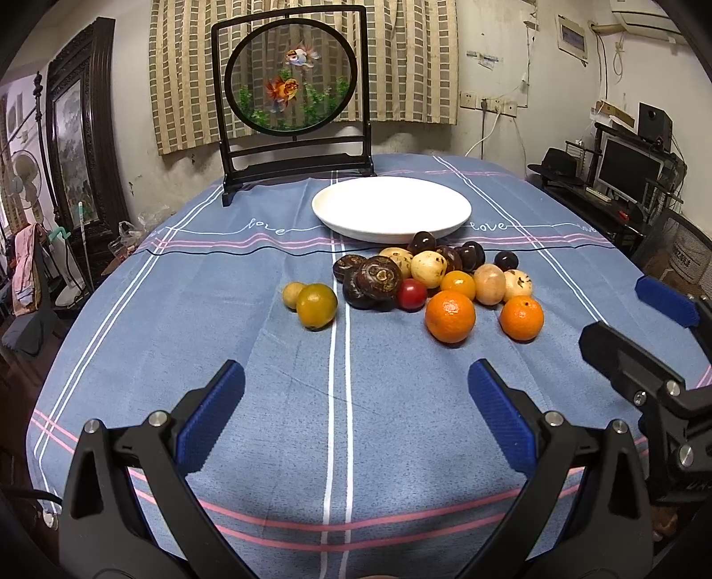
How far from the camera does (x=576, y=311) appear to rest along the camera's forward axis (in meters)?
0.242

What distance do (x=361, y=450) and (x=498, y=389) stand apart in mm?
114

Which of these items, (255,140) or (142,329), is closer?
(142,329)

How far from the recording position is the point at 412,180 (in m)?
0.510

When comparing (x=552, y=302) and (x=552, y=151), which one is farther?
(x=552, y=151)

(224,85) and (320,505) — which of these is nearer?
(320,505)

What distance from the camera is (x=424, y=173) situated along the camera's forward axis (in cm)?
61.5

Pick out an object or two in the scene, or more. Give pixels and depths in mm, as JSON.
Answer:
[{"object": "small yellow fruit", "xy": [292, 295], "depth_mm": 266}, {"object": "white plate", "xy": [392, 208], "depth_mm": 459}, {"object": "red tomato", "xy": [411, 295], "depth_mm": 259}, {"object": "green-yellow citrus", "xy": [317, 307], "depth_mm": 243}, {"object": "small yellow-orange fruit", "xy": [458, 285], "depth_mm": 252}]

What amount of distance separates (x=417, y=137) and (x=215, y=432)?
136.6cm

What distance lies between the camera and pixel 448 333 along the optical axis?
0.215m

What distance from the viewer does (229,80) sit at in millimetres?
444

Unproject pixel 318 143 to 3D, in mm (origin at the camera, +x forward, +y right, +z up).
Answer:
(578, -87, 324)

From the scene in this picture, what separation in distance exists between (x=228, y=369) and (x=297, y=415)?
10.5 cm

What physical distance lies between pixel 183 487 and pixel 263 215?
47.6 centimetres

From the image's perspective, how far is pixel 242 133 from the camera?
1.003 meters

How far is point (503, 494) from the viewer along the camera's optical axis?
0.379ft

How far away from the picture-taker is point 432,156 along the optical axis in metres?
0.735

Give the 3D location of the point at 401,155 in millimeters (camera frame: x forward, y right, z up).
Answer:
(767, 141, 389)
